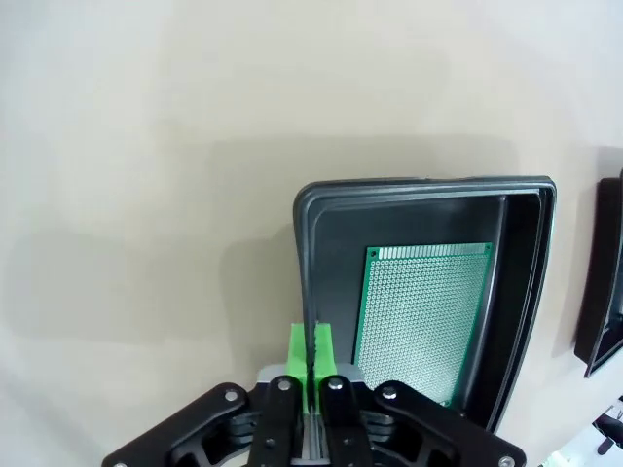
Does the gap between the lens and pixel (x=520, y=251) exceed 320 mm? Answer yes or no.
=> No.
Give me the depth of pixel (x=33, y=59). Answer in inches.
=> 4.2 in.
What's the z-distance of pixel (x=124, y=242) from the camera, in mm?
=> 140 mm.
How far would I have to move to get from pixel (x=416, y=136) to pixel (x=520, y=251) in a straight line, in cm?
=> 8.9 cm.
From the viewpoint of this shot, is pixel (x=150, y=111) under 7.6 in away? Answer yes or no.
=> Yes.
